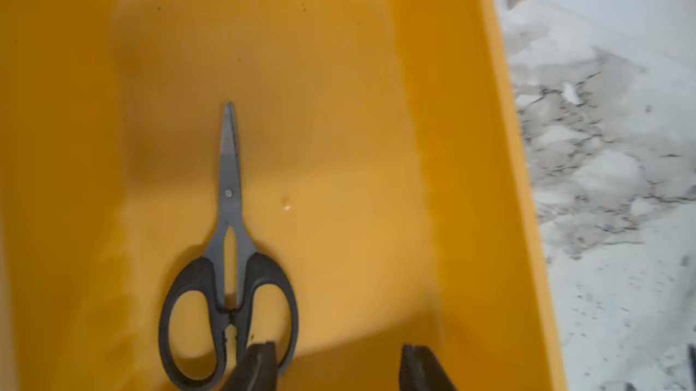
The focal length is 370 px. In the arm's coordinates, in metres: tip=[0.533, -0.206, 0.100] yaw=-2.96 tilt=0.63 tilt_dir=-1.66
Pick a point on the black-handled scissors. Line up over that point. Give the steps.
Black-handled scissors: pixel (261, 272)
Where the gripper would land: (303, 289)
Offset right in the image ~ -0.020 m
Offset up in the image ~ 0.009 m
Image right, in the arm's axes = (cos(yaw), sin(yaw)) = (cos(-2.96), sin(-2.96)) = (-0.984, -0.181)
Image up, in the arm's axes = (-sin(yaw), cos(yaw)) = (0.181, -0.984)
Move = offset right * image right + offset up * image up = -0.020 * (-0.984, -0.181) + 0.009 * (0.181, -0.984) = (0.021, -0.005) m
Goal = tip + move = (0.533, -0.206) + (0.021, -0.005) = (0.554, -0.211) m
Length of the move = sqrt(0.021**2 + (-0.005)**2) = 0.022 m
Lined up to begin with (within 0.02 m)? 0.022 >= 0.02, so no
